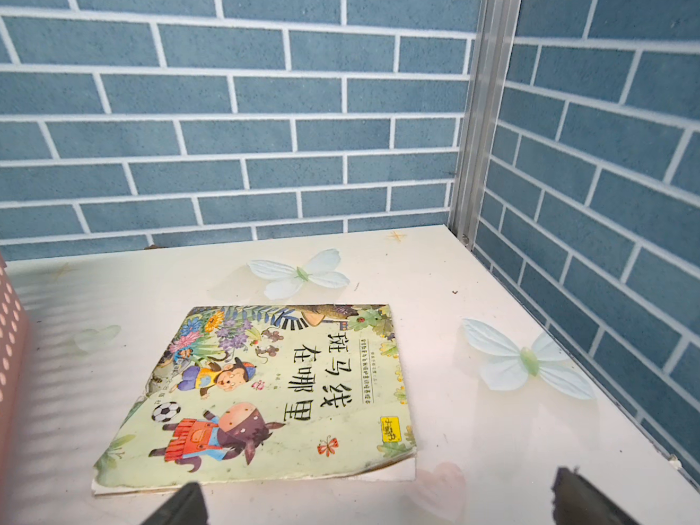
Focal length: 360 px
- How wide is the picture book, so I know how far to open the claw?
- Around 18.8 centimetres, I'd say.
